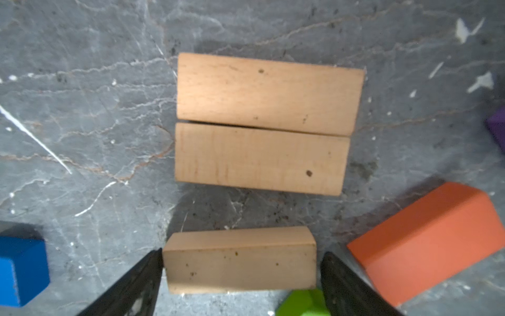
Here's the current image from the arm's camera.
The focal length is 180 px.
<question>Switching this landscape shot to portrait by rotating it 90 degrees to the right, is the orange-red slab at (426, 246) above or below the wood block tower at (265, 123)?
(A) below
(B) above</question>
<answer>A</answer>
<question>If the wrist camera were remounted upside down, on which side of the orange-red slab at (426, 246) would the gripper show up in its photos, left or right?
(A) left
(B) right</question>
<answer>B</answer>
